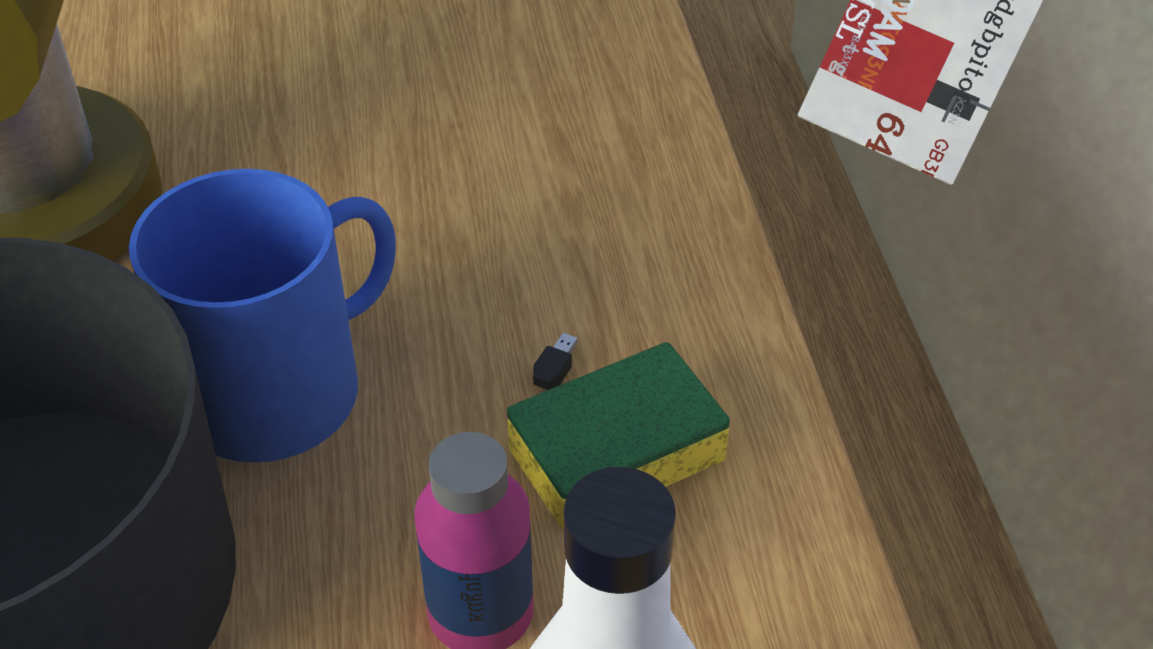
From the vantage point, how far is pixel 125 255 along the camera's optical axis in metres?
0.80

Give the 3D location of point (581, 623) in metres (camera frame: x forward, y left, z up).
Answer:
(0.424, -0.001, -0.084)

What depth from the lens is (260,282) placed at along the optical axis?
2.428ft

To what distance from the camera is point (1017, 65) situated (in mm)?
1269

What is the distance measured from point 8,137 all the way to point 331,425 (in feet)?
0.71

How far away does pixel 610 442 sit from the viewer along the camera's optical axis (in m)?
0.68

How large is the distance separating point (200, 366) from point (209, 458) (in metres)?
0.06

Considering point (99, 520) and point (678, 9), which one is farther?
point (678, 9)

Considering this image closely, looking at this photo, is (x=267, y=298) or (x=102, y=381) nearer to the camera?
(x=267, y=298)

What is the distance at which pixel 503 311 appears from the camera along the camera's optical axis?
77.4cm

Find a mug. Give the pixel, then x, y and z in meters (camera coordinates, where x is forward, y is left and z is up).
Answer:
[274,338], at (0.652, 0.131, -0.006)

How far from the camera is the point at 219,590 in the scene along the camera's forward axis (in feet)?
2.09

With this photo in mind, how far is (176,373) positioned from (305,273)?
0.232 feet

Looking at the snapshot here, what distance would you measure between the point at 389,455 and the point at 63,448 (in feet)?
0.50

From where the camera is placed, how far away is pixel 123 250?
79.7 centimetres

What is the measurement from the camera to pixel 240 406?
0.68 m

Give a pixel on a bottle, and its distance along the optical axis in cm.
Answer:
(474, 545), 58.3 cm

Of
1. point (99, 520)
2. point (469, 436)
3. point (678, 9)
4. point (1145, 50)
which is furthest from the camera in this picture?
point (1145, 50)

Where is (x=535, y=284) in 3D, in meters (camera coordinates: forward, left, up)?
(0.787, 0.021, 0.021)
